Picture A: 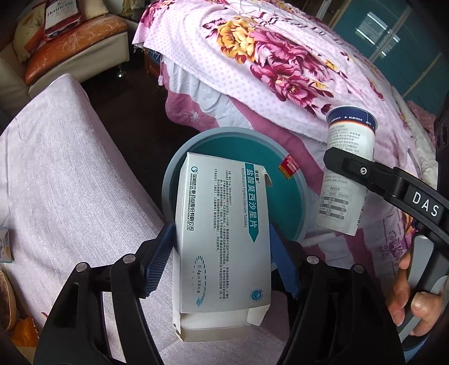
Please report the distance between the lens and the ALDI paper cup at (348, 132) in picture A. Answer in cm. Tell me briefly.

11.2 cm or so.

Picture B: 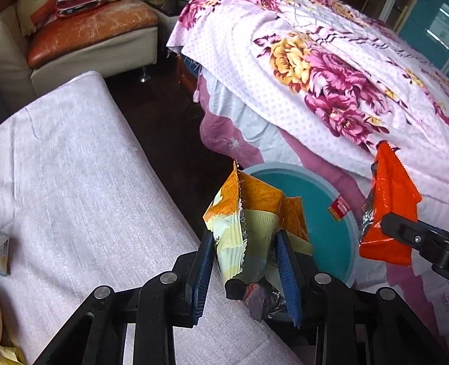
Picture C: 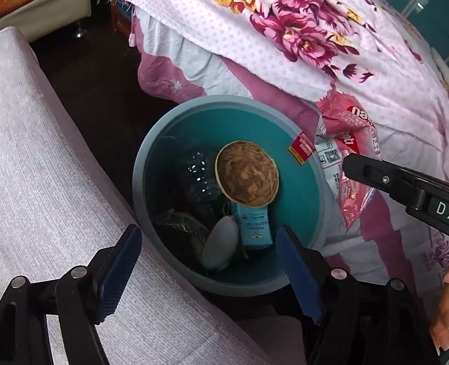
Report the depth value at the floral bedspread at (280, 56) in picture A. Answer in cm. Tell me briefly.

Maybe 22.6 cm.

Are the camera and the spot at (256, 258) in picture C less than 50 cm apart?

yes

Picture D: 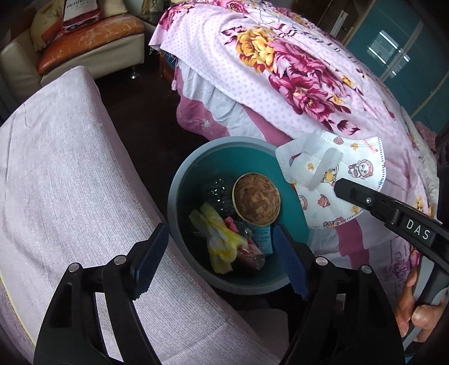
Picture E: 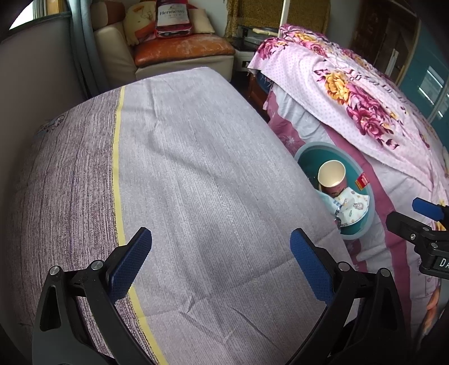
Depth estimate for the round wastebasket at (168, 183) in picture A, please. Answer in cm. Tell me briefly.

Roughly 22.4 cm.

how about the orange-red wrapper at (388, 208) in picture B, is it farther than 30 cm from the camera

no

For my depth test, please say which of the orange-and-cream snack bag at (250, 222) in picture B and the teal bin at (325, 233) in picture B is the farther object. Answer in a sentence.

The teal bin is the more distant one.

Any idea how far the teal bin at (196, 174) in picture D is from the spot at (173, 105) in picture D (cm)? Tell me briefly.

About 78.4 cm apart.

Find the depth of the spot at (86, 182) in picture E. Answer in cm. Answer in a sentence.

I'd say 20.2 cm.

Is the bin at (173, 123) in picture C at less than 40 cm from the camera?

yes

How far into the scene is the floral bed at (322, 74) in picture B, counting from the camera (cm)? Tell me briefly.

About 30.7 cm.

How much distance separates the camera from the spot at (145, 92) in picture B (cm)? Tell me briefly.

108.0 cm or so.

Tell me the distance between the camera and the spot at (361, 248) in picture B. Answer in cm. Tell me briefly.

Somewhere near 14.9 cm.

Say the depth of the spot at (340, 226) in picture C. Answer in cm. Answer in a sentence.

It's about 37.1 cm away.

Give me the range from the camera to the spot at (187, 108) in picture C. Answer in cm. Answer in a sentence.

It's roughly 24.9 cm from the lens.

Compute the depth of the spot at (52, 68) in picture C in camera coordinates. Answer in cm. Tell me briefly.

70.5 cm, roughly.

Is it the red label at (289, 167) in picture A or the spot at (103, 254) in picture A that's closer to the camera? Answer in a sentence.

The spot at (103, 254) in picture A is nearer the lens.

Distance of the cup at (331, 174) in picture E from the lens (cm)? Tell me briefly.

Roughly 34.1 cm from the viewpoint.

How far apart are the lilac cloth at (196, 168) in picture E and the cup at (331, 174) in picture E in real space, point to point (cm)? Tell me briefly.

Approximately 31.3 cm.

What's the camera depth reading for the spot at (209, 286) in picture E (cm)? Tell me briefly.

Estimated at 15.1 cm.

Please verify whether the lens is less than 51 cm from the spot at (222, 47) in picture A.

yes

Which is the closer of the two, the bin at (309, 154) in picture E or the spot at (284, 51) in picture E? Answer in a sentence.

The closer one is the bin at (309, 154) in picture E.

